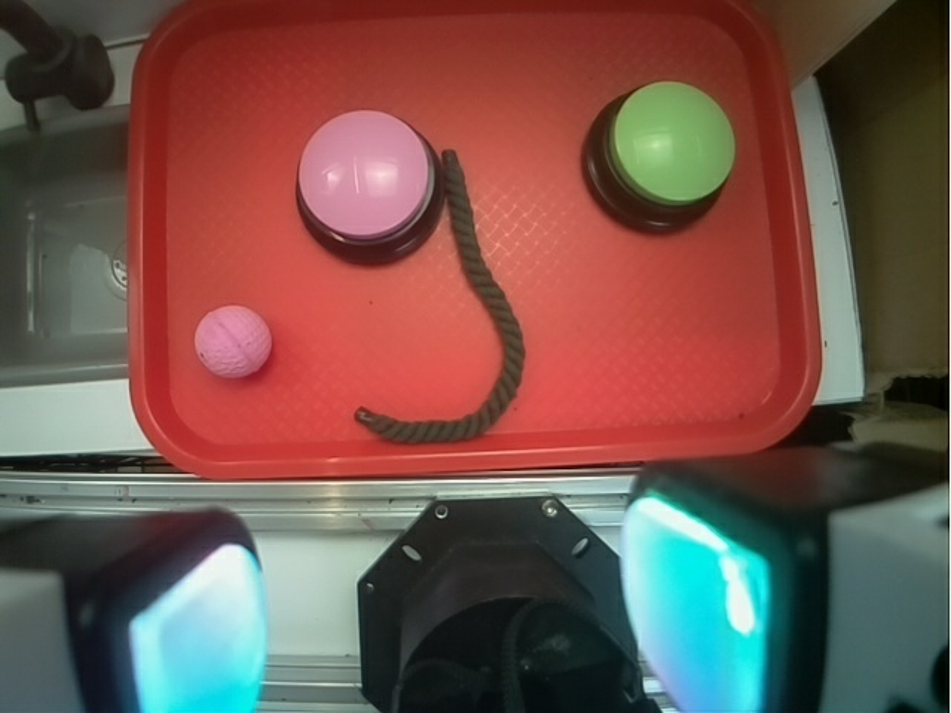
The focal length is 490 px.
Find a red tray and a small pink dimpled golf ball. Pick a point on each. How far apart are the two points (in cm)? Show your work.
Red tray: pixel (669, 340), depth ≈ 30.1 cm
Small pink dimpled golf ball: pixel (232, 340), depth ≈ 26.9 cm
Difference in the image plane ≈ 25.6 cm
Depth difference = 30.1 − 26.9 = 3.2 cm
Total distance = √(difference in the image plane² + depth difference²) = √(25.6² + 3.2²) = 25.8 cm
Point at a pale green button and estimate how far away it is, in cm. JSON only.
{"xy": [669, 149], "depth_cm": 27.6}
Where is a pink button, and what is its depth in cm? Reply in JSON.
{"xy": [369, 178], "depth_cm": 27.1}
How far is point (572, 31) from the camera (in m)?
0.308
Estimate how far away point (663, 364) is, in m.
0.300
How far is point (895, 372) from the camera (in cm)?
28.9
